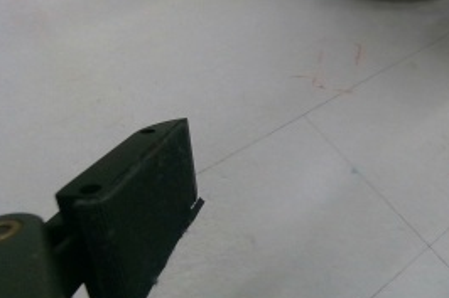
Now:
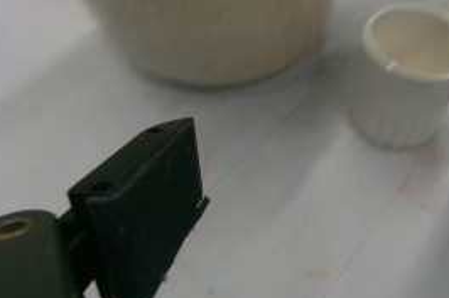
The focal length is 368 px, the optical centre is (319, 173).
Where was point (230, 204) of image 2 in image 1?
[378, 100]
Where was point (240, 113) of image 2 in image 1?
[393, 25]
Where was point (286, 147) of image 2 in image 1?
[438, 64]
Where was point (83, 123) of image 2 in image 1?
[239, 1]
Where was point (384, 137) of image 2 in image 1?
out of view
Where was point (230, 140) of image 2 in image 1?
[381, 45]
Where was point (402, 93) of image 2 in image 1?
out of view
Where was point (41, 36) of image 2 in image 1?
out of view
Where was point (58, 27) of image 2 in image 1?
out of view
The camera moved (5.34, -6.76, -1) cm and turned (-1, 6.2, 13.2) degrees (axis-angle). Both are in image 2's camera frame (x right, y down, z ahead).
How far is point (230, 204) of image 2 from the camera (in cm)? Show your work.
In image 1: (378, 100)
Lens distortion: small
Corrected for the turn = (378, 100) rotated by (1, -6.2, -13.2) degrees = (319, 87)
Disparity in y = 87 - 204 = -117 px
Pixels from centre = 87 - 173 = -86 px
Depth = (focal length * move down - pixels from centre * move ahead) / disparity = (368 * (-6.76) - (-86) * (-1)) / (-117) = (-2487.68 - 86) / (-117) = -2573.68 / (-117) = 22.0 cm
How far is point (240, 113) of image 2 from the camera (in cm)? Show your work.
In image 1: (393, 25)
Lens distortion: small
Corrected for the turn = (393, 25) rotated by (1, -6.2, -13.2) degrees = (317, 11)
Disparity in y = 11 - 113 = -102 px
Pixels from centre = 11 - 173 = -162 px
Depth = (focal length * move down - pixels from centre * move ahead) / disparity = (368 * (-6.76) - (-162) * (-1)) / (-102) = (-2487.68 - 162) / (-102) = -2649.68 / (-102) = 26.0 cm
